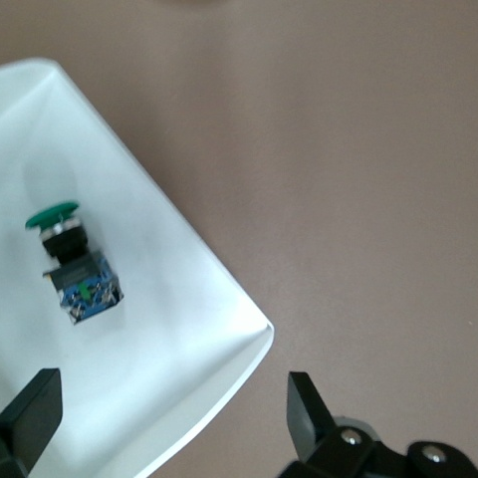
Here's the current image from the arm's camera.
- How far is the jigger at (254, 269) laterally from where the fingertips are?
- Not visible
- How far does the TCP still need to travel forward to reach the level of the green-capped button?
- Approx. 101 millimeters
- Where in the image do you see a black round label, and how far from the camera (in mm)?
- No black round label visible
